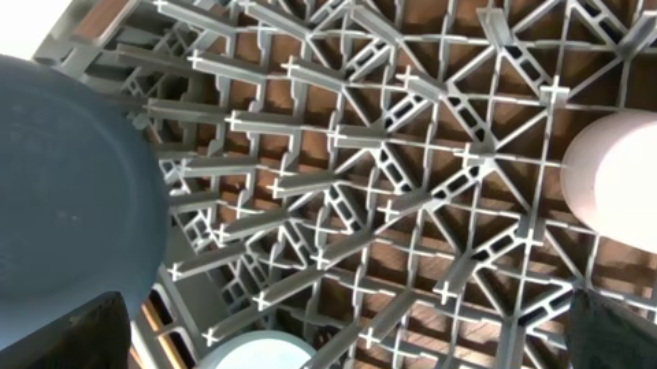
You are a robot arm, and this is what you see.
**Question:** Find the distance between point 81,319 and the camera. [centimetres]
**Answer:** It's roughly 8.0 cm from the lens.

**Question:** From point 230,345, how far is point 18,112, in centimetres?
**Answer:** I get 18.8 cm.

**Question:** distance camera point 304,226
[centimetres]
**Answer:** Around 36.2 cm.

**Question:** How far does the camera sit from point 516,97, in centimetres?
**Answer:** The camera is 28.2 cm from point 516,97.

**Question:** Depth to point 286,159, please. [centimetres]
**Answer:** About 35.4 cm from the camera.

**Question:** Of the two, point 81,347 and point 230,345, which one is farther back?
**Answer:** point 230,345

